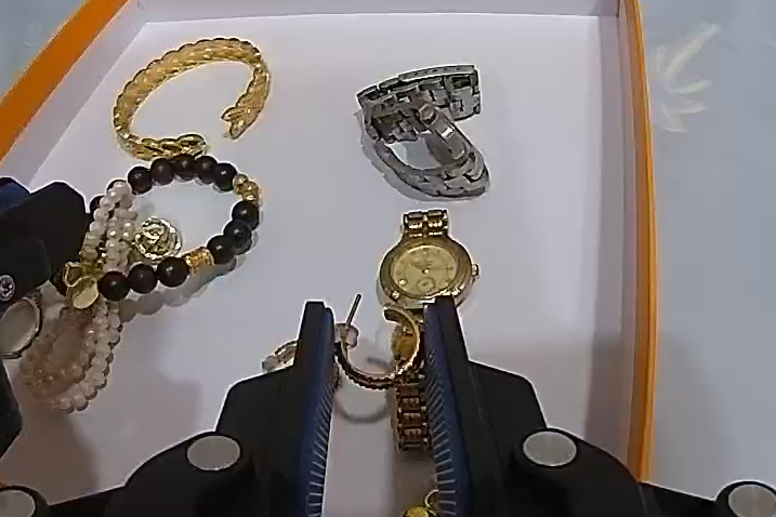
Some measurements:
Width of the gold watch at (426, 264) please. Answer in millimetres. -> Just about 22 millimetres.
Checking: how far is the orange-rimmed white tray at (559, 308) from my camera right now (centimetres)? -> Somewhere near 16 centimetres.
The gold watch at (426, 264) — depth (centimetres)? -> Maybe 16 centimetres.
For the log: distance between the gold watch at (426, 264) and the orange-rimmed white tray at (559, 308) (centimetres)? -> Around 3 centimetres.
